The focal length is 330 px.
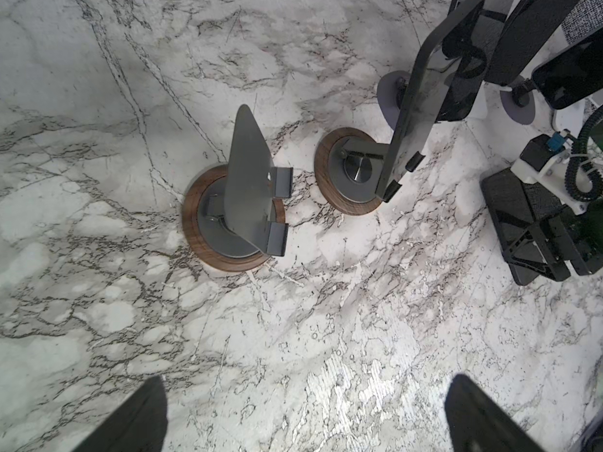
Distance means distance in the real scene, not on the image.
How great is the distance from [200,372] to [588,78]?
0.564 meters

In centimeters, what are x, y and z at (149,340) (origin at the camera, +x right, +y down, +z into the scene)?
(-12.1, 8.5, 26.6)

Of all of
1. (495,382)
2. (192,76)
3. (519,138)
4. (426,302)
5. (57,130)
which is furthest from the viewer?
(519,138)

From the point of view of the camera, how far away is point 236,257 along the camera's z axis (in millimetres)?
291

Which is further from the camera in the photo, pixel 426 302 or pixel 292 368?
pixel 426 302

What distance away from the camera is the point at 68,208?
0.835 ft

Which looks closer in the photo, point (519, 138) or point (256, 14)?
point (256, 14)

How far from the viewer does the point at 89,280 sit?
0.834ft

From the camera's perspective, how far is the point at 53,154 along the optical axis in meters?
0.255

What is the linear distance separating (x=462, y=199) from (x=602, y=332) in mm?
325

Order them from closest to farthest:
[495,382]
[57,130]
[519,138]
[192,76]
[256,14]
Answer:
[57,130] < [192,76] < [256,14] < [495,382] < [519,138]

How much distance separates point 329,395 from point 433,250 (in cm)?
19.5

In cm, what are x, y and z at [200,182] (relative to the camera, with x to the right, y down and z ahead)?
(-9.0, -3.6, 29.0)

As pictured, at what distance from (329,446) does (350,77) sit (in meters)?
0.363

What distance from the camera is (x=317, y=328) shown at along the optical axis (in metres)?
0.323

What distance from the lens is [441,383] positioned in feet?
1.215

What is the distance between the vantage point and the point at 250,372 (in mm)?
293

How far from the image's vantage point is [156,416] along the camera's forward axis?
0.089 metres

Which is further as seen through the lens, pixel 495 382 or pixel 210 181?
pixel 495 382

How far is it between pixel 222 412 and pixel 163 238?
5.70 inches

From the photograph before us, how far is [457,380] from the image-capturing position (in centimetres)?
9.4

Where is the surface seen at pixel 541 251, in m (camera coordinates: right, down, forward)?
(0.272, 0.026, 0.369)

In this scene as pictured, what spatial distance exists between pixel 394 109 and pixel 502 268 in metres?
0.245
